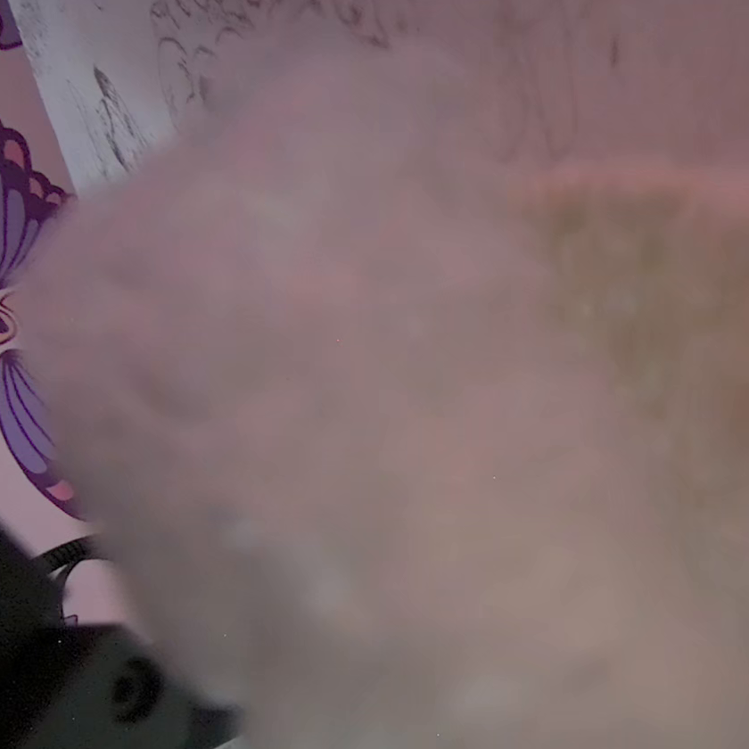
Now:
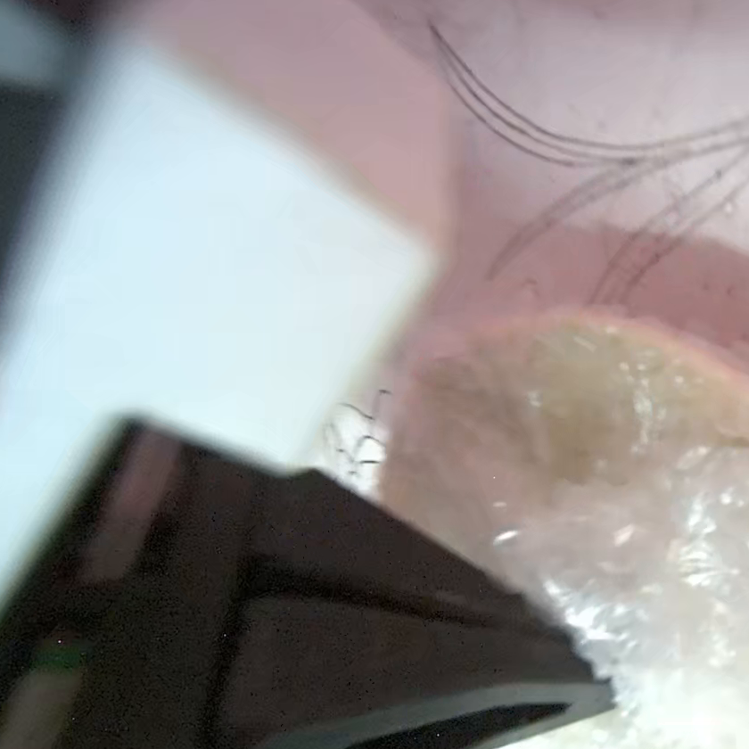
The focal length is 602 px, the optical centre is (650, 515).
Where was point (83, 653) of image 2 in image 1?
moved
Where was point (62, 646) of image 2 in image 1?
moved
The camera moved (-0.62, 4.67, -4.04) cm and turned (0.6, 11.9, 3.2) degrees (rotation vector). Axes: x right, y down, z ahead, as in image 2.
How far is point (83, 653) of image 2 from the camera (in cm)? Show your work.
In image 1: it moved, so can't triangulate
Depth by eye ≈ 7.6 cm
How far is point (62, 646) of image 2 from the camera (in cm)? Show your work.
In image 1: it moved, so can't triangulate
Depth by eye ≈ 7.6 cm
